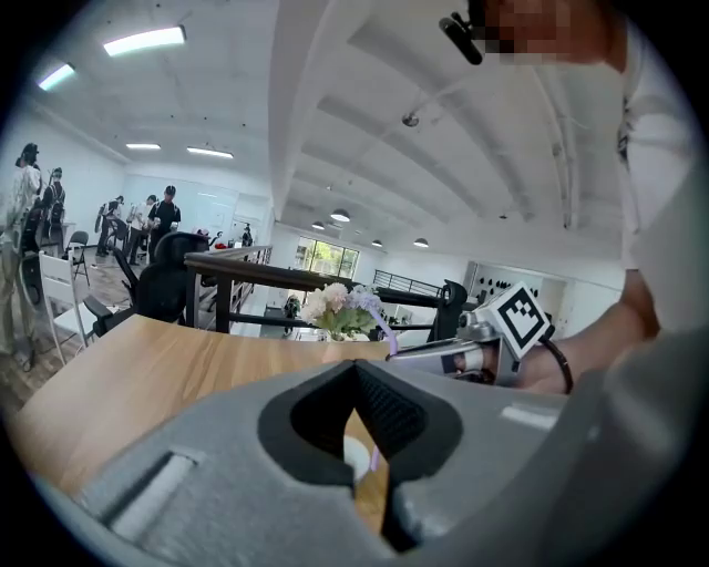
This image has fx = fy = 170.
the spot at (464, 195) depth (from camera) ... 3.97 metres.
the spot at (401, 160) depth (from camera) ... 3.37 metres.
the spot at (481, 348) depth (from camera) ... 0.14 metres.
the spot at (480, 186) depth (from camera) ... 3.38 metres.
